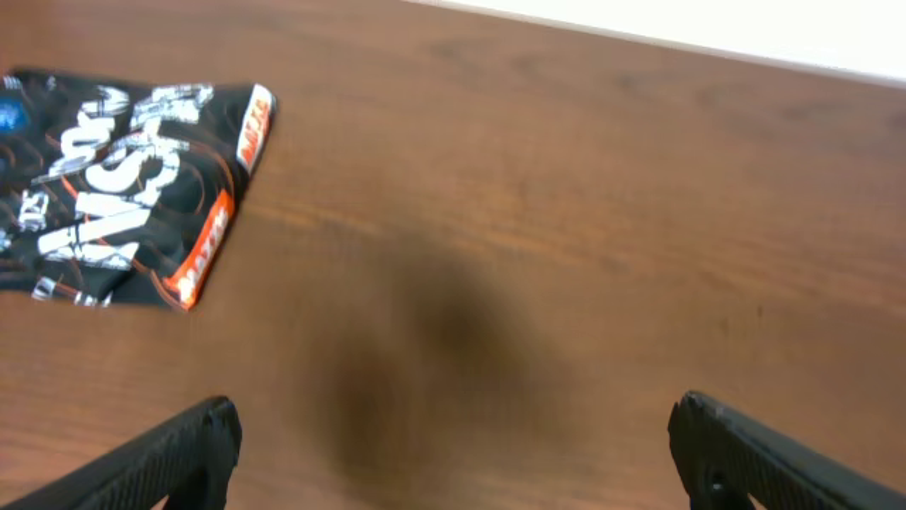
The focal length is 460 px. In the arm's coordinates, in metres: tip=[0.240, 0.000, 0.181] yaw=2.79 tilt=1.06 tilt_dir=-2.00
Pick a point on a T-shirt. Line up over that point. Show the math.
T-shirt: at (130, 156)
Going straight down, the gripper lands: below the image
Offset right in the image ≈ -0.198 m
Offset up in the image ≈ 0.197 m
Image right, in the arm's axes = (cos(yaw), sin(yaw)) = (cos(2.79), sin(2.79)) = (-0.939, 0.344)
Image up, in the arm's axes = (-sin(yaw), cos(yaw)) = (-0.344, -0.939)
Move = offset right × image right + offset up × image up = -0.198 × (-0.939, 0.344) + 0.197 × (-0.344, -0.939) = (0.118, -0.253) m
New position = tip + move = (0.240, 0.000) + (0.118, -0.253) = (0.358, -0.253) m
Distance to move = √(0.118² + (-0.253)²) = 0.279 m
Lined up before the move (within 0.02 m)? 0.279 ≥ 0.02, so no
